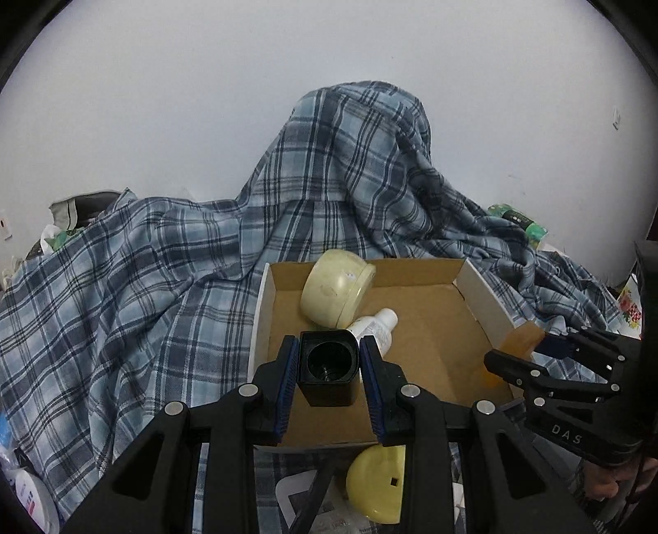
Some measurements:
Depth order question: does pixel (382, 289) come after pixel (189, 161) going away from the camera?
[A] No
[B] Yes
A

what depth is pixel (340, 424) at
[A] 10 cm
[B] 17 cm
B

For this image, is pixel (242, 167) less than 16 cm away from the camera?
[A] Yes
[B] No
B

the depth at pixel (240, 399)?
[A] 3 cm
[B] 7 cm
B

